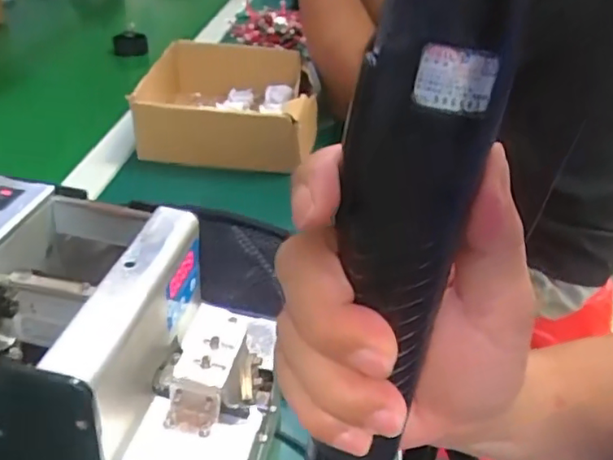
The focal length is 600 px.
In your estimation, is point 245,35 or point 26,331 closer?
point 26,331

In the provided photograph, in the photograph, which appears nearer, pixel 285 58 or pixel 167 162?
pixel 167 162

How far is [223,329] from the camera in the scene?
341mm

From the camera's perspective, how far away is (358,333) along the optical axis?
0.594ft

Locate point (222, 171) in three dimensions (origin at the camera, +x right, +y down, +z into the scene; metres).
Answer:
(-0.092, -0.065, 0.660)

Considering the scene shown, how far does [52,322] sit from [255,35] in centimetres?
82.8

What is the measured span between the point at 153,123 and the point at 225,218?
0.246 meters

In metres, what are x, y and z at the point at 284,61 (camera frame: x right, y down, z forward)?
(-0.029, -0.222, 0.792)

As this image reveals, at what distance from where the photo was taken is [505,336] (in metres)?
0.202

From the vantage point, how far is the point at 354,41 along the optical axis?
748 millimetres

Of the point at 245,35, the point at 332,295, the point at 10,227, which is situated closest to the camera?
the point at 332,295

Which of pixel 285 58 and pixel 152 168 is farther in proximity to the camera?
pixel 285 58

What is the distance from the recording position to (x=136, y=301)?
0.882 feet

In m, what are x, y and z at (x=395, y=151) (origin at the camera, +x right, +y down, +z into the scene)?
(0.025, -0.022, 0.166)

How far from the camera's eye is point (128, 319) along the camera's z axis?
26.1cm

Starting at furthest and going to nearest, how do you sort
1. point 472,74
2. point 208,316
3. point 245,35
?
point 245,35
point 208,316
point 472,74

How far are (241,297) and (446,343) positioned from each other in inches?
10.13

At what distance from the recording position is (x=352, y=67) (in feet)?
2.503

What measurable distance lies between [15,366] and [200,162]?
0.451 m

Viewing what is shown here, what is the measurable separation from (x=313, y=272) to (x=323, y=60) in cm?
62.5

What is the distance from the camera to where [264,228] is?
1.383 feet

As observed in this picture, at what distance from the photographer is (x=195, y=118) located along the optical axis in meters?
0.613
